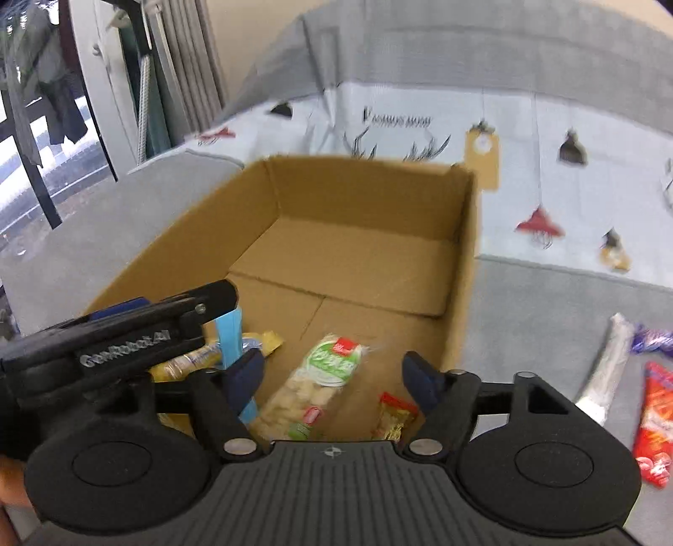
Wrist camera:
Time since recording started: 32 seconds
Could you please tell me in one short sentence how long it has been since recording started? It has been 32 seconds since recording started.
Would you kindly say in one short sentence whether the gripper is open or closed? The gripper is open.
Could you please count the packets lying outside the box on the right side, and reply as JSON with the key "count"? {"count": 3}
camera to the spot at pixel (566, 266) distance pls ~35.2 cm
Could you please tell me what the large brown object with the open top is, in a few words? An open cardboard box
